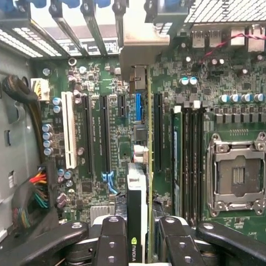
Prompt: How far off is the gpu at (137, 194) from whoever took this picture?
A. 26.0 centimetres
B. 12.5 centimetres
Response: B

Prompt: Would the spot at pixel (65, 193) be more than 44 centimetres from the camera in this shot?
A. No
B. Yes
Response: A

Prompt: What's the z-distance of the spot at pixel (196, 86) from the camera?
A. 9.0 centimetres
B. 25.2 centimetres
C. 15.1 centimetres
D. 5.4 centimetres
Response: B

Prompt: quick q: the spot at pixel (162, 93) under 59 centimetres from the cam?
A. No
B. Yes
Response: B

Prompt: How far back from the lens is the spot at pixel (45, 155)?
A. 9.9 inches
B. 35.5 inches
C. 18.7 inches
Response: A

